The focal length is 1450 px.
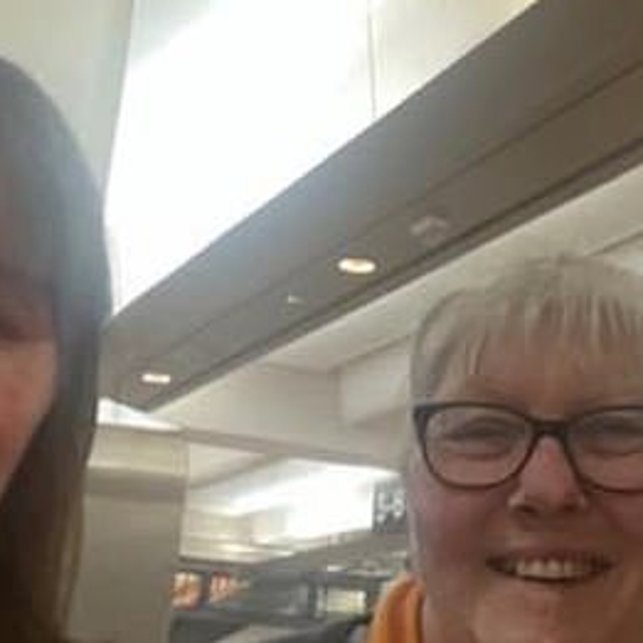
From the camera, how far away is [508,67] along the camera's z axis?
1900 mm

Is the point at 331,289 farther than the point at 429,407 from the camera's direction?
Yes

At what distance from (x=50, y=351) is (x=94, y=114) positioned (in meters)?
0.66

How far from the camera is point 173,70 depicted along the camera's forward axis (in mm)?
2540

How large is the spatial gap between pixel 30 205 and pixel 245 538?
1824 millimetres

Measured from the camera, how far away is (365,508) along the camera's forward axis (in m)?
1.22

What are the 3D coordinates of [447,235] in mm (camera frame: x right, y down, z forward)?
(193, -133, 2215)

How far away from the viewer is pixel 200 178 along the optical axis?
2.69m

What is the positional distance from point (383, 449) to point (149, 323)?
4.77 ft

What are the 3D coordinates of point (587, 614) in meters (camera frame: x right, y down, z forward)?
(0.15, 0.17, 0.84)

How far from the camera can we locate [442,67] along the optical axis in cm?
221

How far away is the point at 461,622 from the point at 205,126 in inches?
74.0

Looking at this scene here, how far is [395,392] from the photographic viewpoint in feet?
3.68

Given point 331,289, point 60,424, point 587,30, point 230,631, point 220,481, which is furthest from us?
point 220,481

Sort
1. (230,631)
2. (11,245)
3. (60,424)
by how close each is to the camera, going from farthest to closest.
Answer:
1. (230,631)
2. (60,424)
3. (11,245)

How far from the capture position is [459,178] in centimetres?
211

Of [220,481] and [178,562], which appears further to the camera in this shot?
[220,481]

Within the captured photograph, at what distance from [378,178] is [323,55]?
1.21 feet

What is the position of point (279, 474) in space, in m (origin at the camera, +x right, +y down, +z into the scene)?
(-0.08, 0.30, 2.91)

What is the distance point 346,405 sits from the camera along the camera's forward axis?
8.74 feet

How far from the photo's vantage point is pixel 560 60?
5.92ft

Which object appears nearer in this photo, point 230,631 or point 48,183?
point 48,183

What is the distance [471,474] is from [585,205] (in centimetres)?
133
